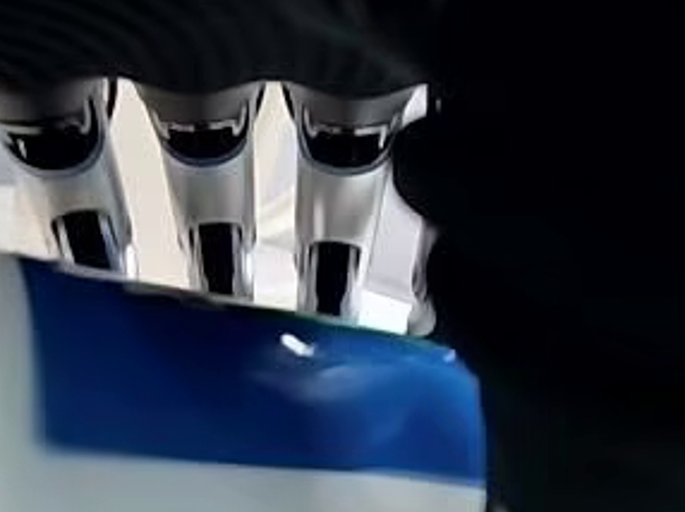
> What is the distance between the camera and the surface at <211, 56> (centimetres)?
Roughly 8.8 cm.
> Distance between the surface at <310, 403> and the surface at <192, 434> please
I need it in centimetres.
Roughly 1.9 cm.
> Can you tell how far the surface at <185, 496> is from the camera (centimetres)?
Roughly 10.6 cm.
> checking depth order, the surface at <204, 70> or the surface at <338, 376> nearer the camera?
The surface at <204, 70>.
> how far the surface at <211, 56> from the surface at <338, 376>
I need it in centimetres.
Roughly 5.3 cm.
> Compute the norm of the vector from the surface at <204, 70> to the surface at <120, 405>. I need it in centimetres.
Roughly 4.7 cm.
> Has the surface at <120, 405> got more than 6 cm of space between it and the camera?
Yes.
